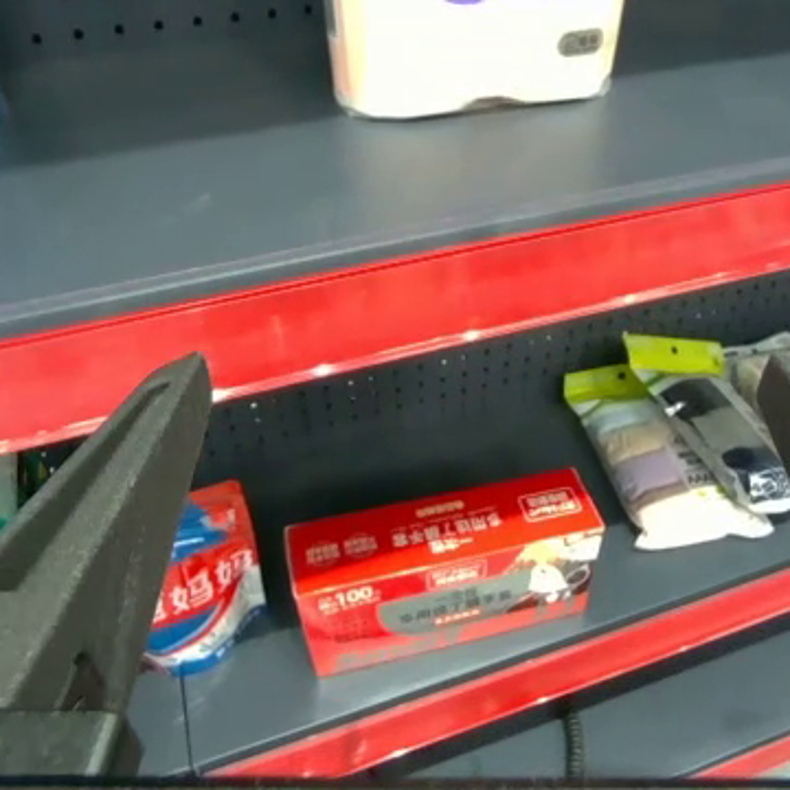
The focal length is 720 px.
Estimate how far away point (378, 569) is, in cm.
51.3
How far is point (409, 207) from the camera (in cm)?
30.2
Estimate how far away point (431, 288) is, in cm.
28.7
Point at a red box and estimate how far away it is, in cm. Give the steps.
Pixel: (442, 567)
Endpoints: (296, 603), (602, 527)
Apparent size = √((602 − 296)² + (603 − 527)²) = 315 px
True size ≈ 23.1 cm
Distance = focal length × true size ÷ apparent size = 720 × 23.1 ÷ 315 = 52.8 cm
